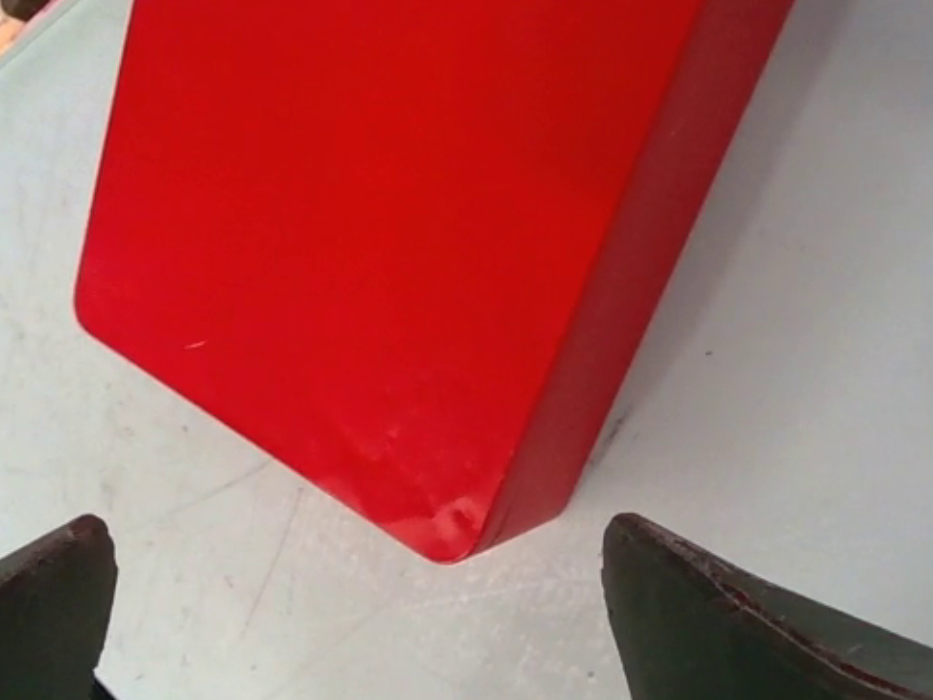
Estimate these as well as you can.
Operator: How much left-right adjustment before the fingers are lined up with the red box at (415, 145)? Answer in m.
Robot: Right by 0.017m.
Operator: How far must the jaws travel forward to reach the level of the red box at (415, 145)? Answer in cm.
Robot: 12.5cm.
